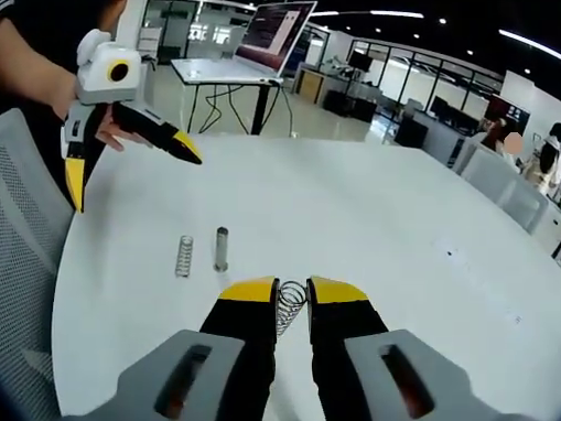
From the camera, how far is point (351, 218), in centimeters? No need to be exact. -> Point (351, 218) sits about 41 centimeters away.
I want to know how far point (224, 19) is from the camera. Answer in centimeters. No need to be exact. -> Close to 376 centimeters.
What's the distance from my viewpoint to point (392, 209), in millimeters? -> It's roughly 477 millimeters from the lens.
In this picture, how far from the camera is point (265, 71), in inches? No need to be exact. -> 23 inches or so.
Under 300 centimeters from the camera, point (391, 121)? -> No.
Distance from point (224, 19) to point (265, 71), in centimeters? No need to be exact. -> Looks like 507 centimeters.
